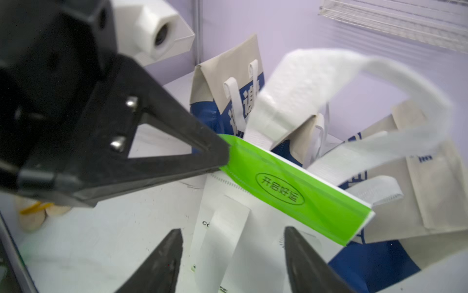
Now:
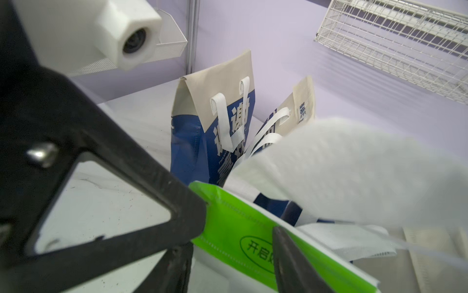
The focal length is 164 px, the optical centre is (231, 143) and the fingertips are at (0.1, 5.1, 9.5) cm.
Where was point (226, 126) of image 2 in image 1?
[239, 108]
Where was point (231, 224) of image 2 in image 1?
[248, 164]
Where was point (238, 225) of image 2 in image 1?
[253, 164]
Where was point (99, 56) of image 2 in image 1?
[137, 51]
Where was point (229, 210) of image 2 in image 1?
[246, 153]
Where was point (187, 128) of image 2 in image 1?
[204, 114]
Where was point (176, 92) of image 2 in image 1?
[193, 80]
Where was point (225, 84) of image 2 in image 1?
[235, 68]
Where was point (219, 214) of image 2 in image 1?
[238, 155]
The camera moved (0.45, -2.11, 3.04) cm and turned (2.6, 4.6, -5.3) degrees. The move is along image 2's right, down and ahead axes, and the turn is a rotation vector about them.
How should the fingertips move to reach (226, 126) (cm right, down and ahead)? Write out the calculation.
Match in image 1: (239, 108)
Lens distortion: small, but non-square pixels can throw off triangulation
Estimated depth ≈ 30.0 cm
Right of the camera ≈ -0.9 cm
Down from the camera ≈ -2.8 cm
From the fingertips = (right, down, depth) - fingertips = (-0.9, -2.8, 30.0) - (0.1, 5.1, 9.5) = (-1.0, -7.9, 20.5) cm
Would closing now pinch that exact spot? no
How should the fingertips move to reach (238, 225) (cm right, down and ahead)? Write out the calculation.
Match in image 1: (253, 164)
Lens distortion: small, but non-square pixels can throw off triangulation
Estimated depth ≈ 9.7 cm
Right of the camera ≈ 0.4 cm
Down from the camera ≈ 4.5 cm
From the fingertips = (right, down, depth) - fingertips = (0.4, 4.5, 9.7) - (0.1, 5.1, 9.5) = (0.3, -0.6, 0.2) cm
Would closing now pinch that exact spot? yes
